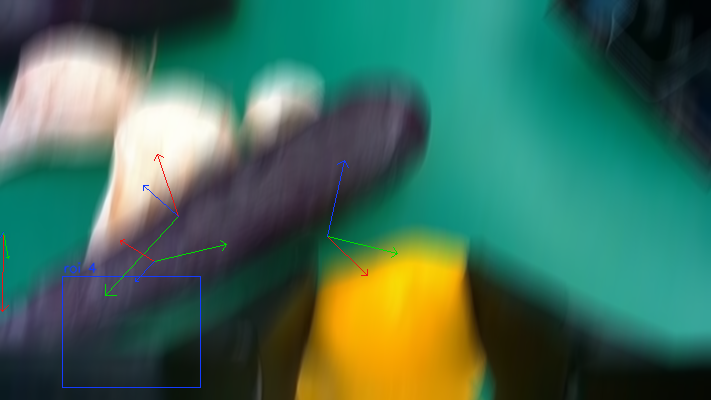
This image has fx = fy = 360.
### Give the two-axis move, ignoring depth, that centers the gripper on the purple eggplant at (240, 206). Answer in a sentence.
The alignment correction needed for the purple eggplant at (240, 206) in the gripper's own frame is 48 millimetres left and 15 millimetres up.

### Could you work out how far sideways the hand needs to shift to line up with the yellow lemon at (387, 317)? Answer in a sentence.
Centering the tool tip on the yellow lemon at (387, 317) calls for a sideways translation of 3 millimetres left.

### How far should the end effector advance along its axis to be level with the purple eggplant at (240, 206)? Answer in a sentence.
The approach depth from the fingertips to the purple eggplant at (240, 206) is about 12 millimetres.

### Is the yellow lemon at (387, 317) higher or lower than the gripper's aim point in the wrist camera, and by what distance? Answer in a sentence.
In the eye-in-hand camera, the up/down gap between the gripper's aim and the yellow lemon at (387, 317) is 2 millimetres down.

